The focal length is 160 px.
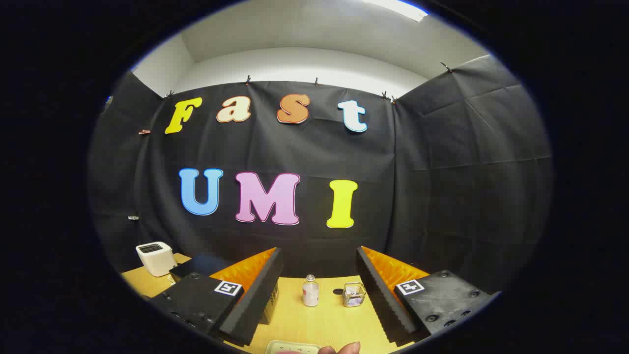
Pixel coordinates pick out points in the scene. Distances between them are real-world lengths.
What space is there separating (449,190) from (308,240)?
807 mm

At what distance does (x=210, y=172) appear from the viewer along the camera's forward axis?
77.1 cm

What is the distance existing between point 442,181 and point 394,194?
0.359 metres

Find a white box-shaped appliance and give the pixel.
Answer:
(156, 258)

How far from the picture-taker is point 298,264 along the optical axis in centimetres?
81.9

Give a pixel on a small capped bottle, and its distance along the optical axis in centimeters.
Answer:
(310,290), 43.2 centimeters

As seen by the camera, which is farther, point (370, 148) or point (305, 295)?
point (370, 148)

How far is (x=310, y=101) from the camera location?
34.85 inches

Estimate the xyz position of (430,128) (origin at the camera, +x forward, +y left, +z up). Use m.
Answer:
(0.712, -0.639, 0.366)

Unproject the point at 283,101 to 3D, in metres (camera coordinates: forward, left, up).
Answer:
(0.854, 0.221, 0.578)

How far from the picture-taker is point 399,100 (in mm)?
929

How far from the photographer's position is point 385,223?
0.948 m

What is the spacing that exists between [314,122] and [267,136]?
0.290 metres

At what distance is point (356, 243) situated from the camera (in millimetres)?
896

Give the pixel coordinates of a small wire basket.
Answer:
(354, 294)

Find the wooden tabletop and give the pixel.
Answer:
(324, 324)

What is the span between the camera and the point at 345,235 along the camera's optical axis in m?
0.886

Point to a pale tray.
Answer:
(289, 347)

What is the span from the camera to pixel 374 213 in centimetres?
93.2

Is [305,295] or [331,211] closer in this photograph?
[305,295]

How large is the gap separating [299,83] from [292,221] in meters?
1.004
